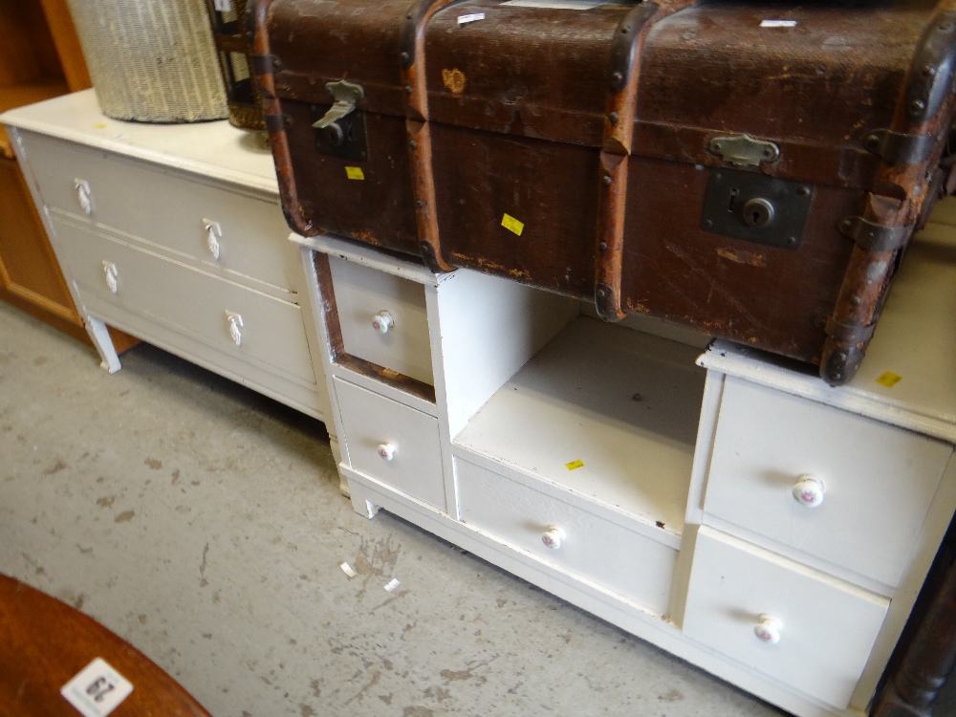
**Would a ruler show the wooden shelf near <600, 420> as wider than 25 centimetres?**
yes

**I'm curious how wide the trunk metal latch near <342, 122> is. I need it in cm. Tell me briefly.**
Somewhere near 7 centimetres.

**The trunk metal latch near <342, 122> length, in cm? Tell me briefly.**
About 10 centimetres, I think.

**So how far away from us is the wooden shelf near <600, 420> in this picture, in cm? Tell me briefly.**
I'd estimate 160 centimetres.

